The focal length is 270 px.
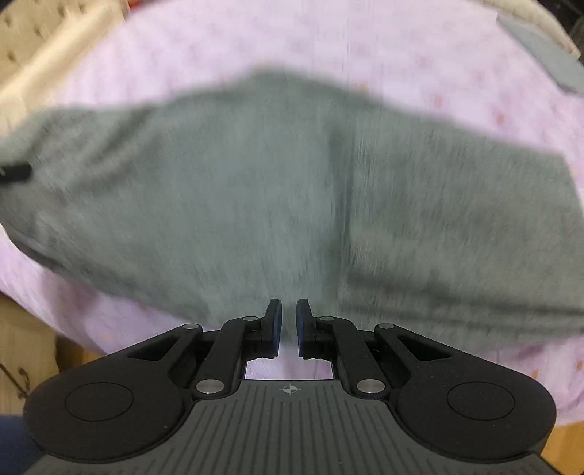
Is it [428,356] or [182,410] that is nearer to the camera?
[182,410]

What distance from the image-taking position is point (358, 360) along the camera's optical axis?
0.228 ft

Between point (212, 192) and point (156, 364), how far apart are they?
0.152 metres

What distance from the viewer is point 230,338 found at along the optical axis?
8.2cm

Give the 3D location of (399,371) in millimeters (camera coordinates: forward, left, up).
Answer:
(67, -31, -34)

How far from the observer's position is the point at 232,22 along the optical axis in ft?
0.909

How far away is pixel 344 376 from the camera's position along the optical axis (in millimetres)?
64

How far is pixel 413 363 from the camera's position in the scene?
0.211ft

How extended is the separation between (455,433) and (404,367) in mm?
28

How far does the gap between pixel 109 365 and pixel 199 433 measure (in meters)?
0.036

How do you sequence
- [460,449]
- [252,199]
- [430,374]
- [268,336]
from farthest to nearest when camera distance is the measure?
[252,199] > [268,336] > [430,374] > [460,449]

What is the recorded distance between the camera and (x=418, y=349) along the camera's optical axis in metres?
0.077

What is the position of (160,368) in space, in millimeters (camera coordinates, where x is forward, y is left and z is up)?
(62, 34, -31)

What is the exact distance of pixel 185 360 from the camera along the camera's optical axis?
73 mm

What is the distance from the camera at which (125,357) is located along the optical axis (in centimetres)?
6.3

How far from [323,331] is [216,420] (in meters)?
0.058

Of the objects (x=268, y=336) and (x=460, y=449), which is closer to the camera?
(x=460, y=449)

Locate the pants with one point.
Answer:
(292, 183)
